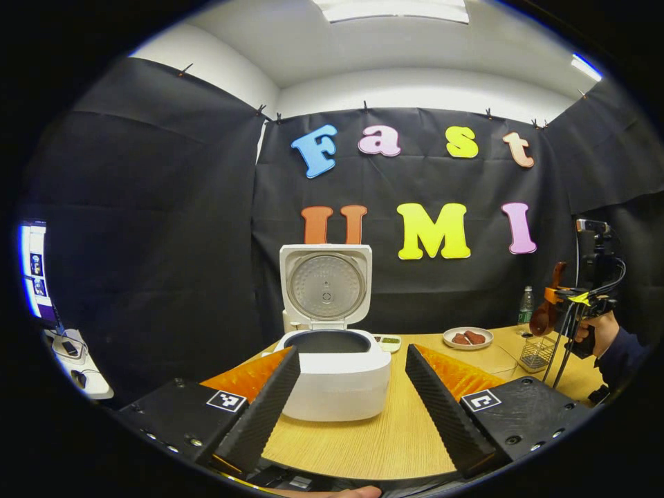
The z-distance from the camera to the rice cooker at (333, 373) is 26.9 centimeters.
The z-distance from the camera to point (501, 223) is 79.7 centimeters.
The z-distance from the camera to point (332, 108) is 110.4 centimeters.
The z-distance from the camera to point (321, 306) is 54.8 centimeters.
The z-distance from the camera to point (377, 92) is 109.4 centimeters.
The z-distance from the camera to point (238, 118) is 91.7 centimeters.
